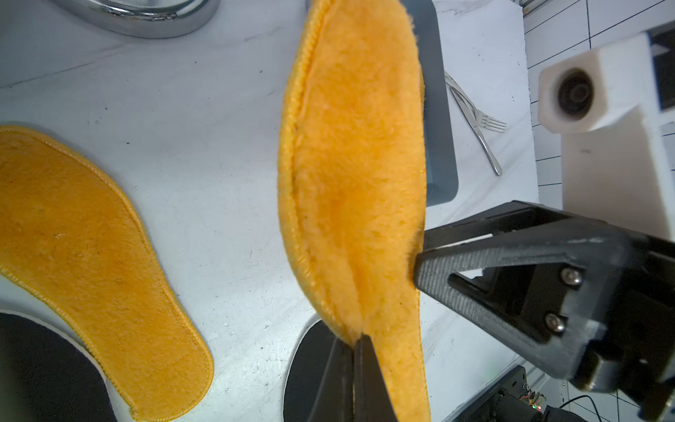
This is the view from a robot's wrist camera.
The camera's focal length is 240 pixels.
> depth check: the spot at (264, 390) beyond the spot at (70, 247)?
Yes
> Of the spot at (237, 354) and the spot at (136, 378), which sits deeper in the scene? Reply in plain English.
Of the spot at (237, 354) and the spot at (136, 378), the one farther from the camera is the spot at (237, 354).
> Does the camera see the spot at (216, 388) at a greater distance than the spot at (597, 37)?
No
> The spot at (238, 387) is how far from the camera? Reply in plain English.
Relative to the camera, the spot at (238, 387) sits at a depth of 0.231 m.
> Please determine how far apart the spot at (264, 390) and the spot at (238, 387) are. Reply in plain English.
The estimated distance from the spot at (238, 387) to the spot at (264, 390) is 0.027 m.
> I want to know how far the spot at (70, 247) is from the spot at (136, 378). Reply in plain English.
The vector from the spot at (70, 247) to the spot at (136, 378) has a length of 0.108 m.
